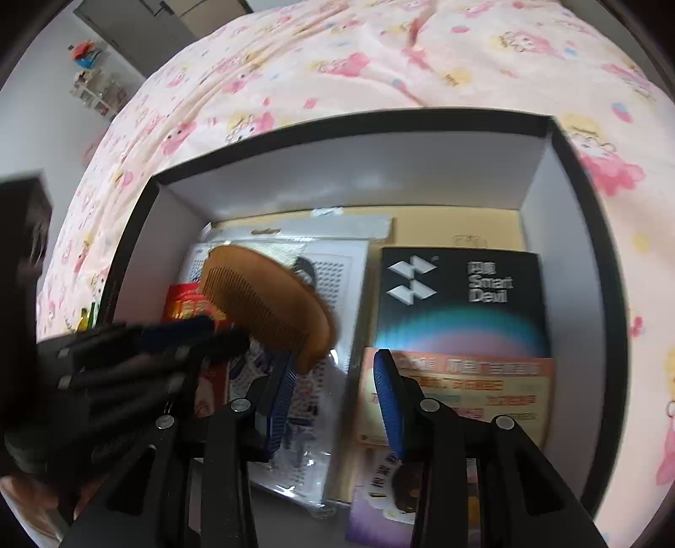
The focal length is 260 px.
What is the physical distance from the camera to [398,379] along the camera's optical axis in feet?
0.308

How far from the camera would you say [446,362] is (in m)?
0.118

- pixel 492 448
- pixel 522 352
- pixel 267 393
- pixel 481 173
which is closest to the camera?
pixel 492 448

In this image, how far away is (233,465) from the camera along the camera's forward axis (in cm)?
5.2

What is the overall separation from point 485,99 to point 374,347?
246 millimetres

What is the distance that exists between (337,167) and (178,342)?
0.446ft

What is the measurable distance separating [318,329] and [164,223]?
0.554 ft

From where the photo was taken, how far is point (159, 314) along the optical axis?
190mm

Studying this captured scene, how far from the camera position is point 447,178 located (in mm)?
141

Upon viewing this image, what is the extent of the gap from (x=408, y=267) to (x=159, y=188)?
20.9cm

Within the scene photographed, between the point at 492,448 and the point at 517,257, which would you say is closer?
the point at 492,448

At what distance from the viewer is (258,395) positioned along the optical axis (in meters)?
0.084

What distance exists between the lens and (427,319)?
0.129 meters

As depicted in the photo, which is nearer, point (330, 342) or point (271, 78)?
point (330, 342)

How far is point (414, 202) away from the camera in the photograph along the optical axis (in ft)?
0.560

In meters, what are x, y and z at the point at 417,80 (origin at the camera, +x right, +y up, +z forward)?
(0.082, 0.206, 0.187)

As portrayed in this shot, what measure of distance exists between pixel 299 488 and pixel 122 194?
523 mm

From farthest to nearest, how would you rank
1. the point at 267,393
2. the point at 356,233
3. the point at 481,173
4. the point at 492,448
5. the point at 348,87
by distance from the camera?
the point at 348,87 > the point at 356,233 > the point at 481,173 > the point at 267,393 > the point at 492,448

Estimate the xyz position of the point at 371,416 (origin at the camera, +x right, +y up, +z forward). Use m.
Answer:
(0.019, -0.064, 0.119)

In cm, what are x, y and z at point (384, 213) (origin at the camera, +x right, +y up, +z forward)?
(3.5, 5.3, 17.7)

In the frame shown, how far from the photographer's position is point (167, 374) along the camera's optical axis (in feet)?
0.290

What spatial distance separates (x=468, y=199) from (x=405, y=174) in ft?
0.160

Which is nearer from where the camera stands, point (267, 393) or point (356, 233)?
point (267, 393)
